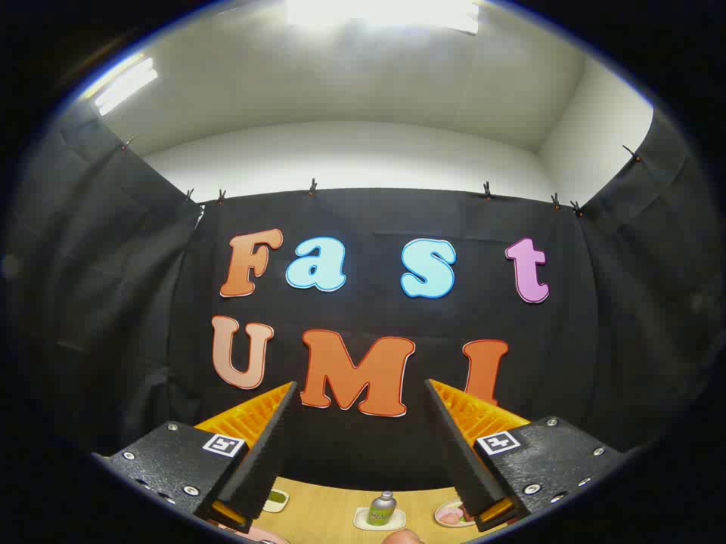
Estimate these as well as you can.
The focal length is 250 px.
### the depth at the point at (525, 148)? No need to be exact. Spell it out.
One hundred eighty-nine centimetres.

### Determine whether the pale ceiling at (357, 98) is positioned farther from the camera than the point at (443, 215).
Yes.

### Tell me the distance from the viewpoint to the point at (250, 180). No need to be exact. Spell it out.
One hundred seventy-four centimetres.

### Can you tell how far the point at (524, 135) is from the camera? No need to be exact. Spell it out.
One hundred seventy-three centimetres.

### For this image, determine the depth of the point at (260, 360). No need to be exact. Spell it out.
Seventy-five centimetres.

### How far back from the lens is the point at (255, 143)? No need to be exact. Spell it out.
One hundred ninety centimetres.

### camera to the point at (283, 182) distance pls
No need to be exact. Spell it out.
One hundred seventy-one centimetres.

